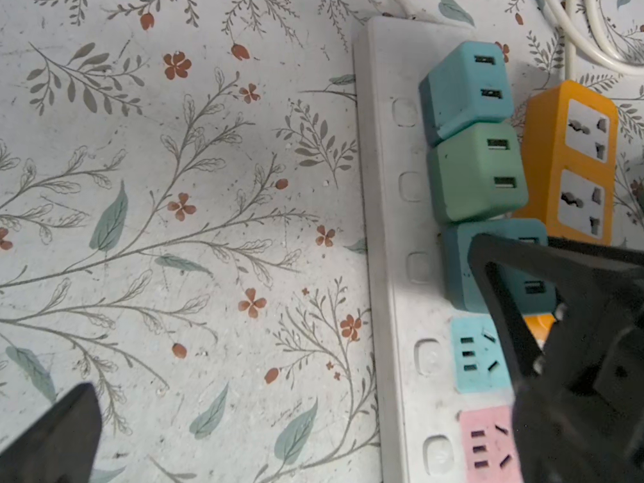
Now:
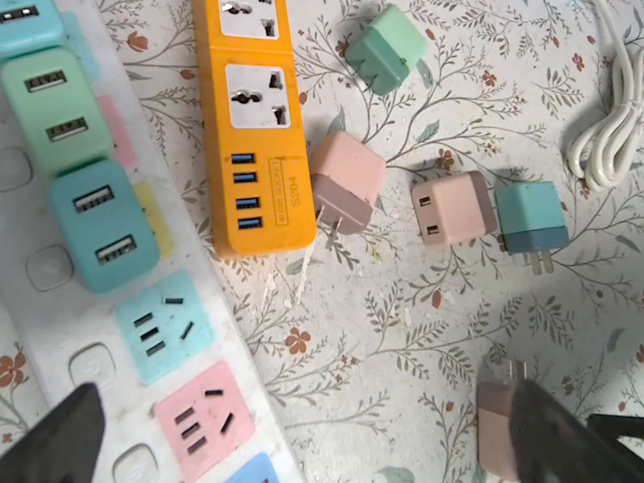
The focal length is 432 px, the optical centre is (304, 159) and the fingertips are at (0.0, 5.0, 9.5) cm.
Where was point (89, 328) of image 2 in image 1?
[433, 325]
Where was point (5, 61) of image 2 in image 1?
[477, 122]
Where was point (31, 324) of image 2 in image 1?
[400, 302]
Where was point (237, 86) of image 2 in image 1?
[566, 189]
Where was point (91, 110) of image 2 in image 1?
[520, 174]
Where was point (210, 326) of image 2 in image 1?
[508, 373]
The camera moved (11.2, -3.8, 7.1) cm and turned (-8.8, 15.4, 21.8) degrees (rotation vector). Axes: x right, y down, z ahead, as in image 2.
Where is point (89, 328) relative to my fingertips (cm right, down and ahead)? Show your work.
Match in image 1: (433, 325)
Lens distortion: small
Without the rotation = (433, 325) rotated by (8.8, -15.4, -21.8) degrees = (348, 214)
Disparity in x = 348 − 89 = 259 px
Pixels from centre = 348 − 304 = 44 px
Depth = (focal length × move right − pixels from centre × move ahead) / disparity = (432 × 11.2 − 44 × 7.1) / 259 = (4838.4 − 312.4) / 259 = 4526 / 259 = 17.5 cm
Right of the camera ≈ -8.7 cm
Down from the camera ≈ 6.4 cm
Offset = (right, down, depth) − fingertips = (-8.7, 6.4, 17.5) − (0.0, 5.0, 9.5) = (-8.7, 1.4, 8.0) cm
Between the fingers? no
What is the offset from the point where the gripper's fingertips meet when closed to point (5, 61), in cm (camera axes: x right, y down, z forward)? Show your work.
Match in image 1: (477, 122)
Lens distortion: small
Without the rotation = (477, 122) rotated by (8.8, -15.4, -21.8) degrees = (321, 20)
Disparity in x = 321 − 5 = 316 px
Pixels from centre = 321 − 304 = 17 px
Depth = (focal length × move right − pixels from centre × move ahead) / disparity = (432 × 11.2 − 17 × 7.1) / 316 = (4838.4 − 120.7) / 316 = 4717.7 / 316 = 14.9 cm
Right of the camera ≈ -10.3 cm
Down from the camera ≈ -3.2 cm
Offset = (right, down, depth) − fingertips = (-10.3, -3.2, 14.9) − (0.0, 5.0, 9.5) = (-10.3, -8.2, 5.4) cm
Between the fingers? no
